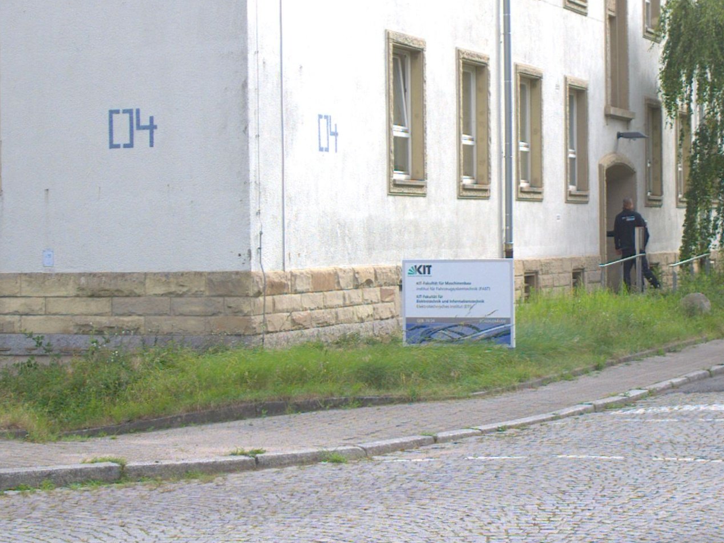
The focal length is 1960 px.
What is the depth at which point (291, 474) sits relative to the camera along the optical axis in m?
14.3

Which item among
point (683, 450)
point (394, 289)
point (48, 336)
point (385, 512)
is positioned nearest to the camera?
point (385, 512)

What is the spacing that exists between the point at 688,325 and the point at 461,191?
3876mm

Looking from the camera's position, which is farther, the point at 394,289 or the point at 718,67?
the point at 718,67

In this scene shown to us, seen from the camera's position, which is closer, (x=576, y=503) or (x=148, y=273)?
(x=576, y=503)

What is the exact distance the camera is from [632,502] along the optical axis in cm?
1143

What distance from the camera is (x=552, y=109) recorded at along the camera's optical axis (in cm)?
3383

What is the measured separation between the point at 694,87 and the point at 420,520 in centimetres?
3192

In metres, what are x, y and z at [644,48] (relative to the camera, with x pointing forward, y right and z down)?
(39.34, 5.64, -4.43)

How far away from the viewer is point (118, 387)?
69.7ft

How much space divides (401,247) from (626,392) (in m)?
7.35

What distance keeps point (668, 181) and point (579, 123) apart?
7.54 m

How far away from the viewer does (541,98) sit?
3385cm

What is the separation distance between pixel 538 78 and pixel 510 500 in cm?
2193

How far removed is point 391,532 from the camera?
10396mm

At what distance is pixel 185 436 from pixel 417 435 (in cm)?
194

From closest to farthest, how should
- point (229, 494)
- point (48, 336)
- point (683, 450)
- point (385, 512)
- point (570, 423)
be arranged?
point (385, 512) < point (229, 494) < point (683, 450) < point (570, 423) < point (48, 336)

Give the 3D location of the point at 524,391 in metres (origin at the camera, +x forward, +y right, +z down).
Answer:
(19.62, 1.62, 1.19)

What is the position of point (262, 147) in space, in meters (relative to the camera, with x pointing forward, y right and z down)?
(22.97, -1.17, -1.45)

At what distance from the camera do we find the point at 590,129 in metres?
36.4

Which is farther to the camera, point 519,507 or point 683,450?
point 683,450

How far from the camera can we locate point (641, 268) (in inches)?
1403

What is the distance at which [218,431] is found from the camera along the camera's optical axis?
55.7 ft
